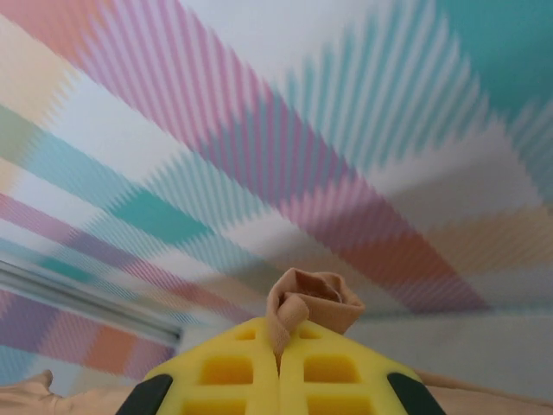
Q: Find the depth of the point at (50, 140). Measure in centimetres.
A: 27.7
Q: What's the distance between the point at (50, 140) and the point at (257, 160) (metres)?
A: 0.175
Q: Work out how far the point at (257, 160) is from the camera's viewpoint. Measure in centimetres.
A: 24.8
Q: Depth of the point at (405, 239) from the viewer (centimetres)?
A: 29.5
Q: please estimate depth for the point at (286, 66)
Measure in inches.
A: 7.0
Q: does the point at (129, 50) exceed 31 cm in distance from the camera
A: no
